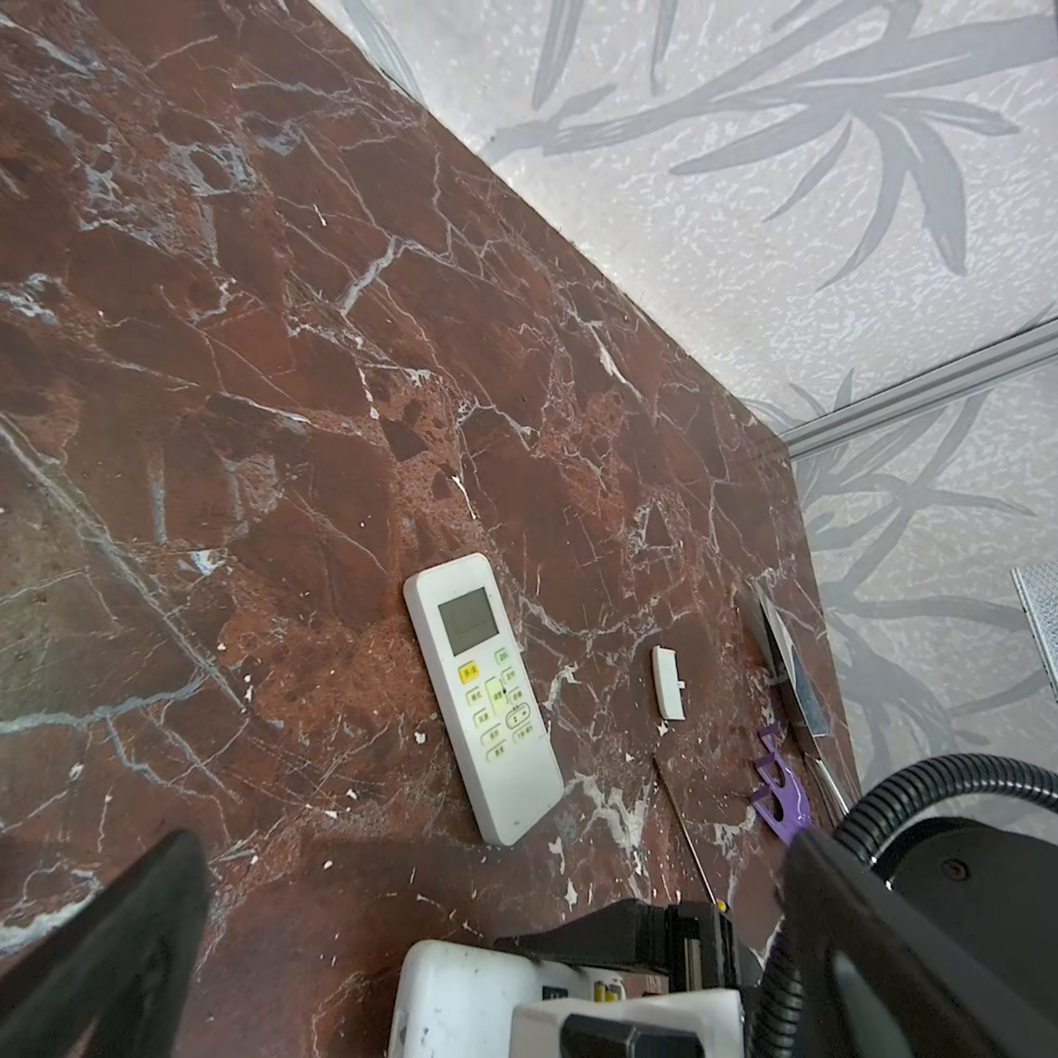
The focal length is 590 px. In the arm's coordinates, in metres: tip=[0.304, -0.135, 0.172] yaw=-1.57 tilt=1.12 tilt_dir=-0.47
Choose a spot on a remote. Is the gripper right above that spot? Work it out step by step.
Remote: pixel (501, 740)
Spot straight below the gripper: (155, 860)
Offset right in the picture ≈ 0.144 m
Offset up in the picture ≈ 0.047 m
Picture right, in the arm's axes = (cos(yaw), sin(yaw)) = (cos(-1.57), sin(-1.57)) = (0.001, -1.000)
Picture up, in the arm's axes = (-sin(yaw), cos(yaw)) = (1.000, 0.001)
Move = offset right × picture right + offset up × picture up = 0.144 × (0.001, -1.000) + 0.047 × (1.000, 0.001) = (0.047, -0.144) m
Goal = tip + move = (0.304, -0.135) + (0.047, -0.144) = (0.351, -0.279) m
Length of the move = √(0.047² + (-0.144)²) = 0.151 m
Lined up (within 0.02 m)? 0.151 ≥ 0.02, so no
